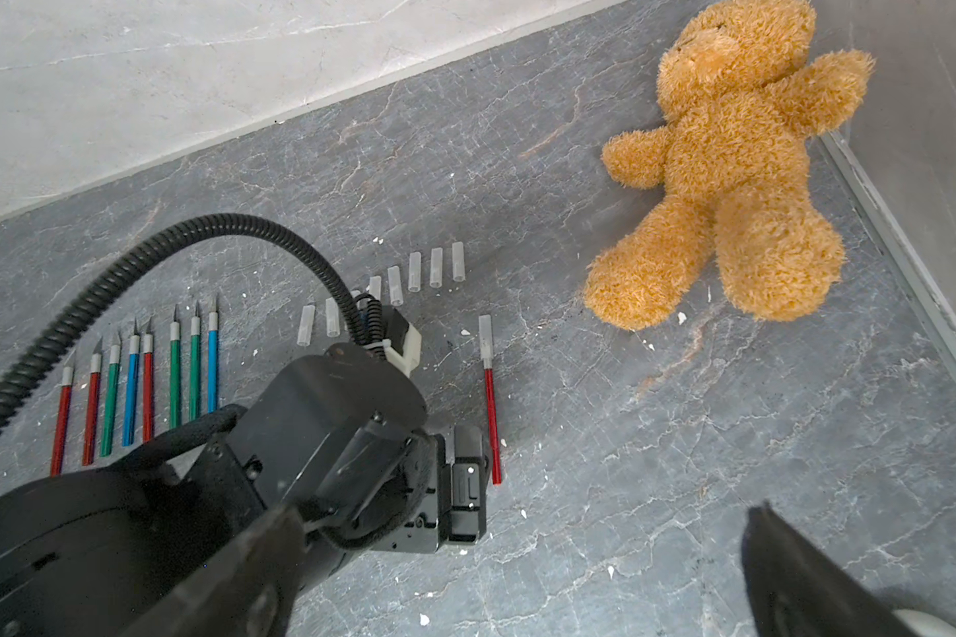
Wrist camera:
TCP line-up move for the tan teddy bear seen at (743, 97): Right: 18.2 cm, then up: 4.4 cm.
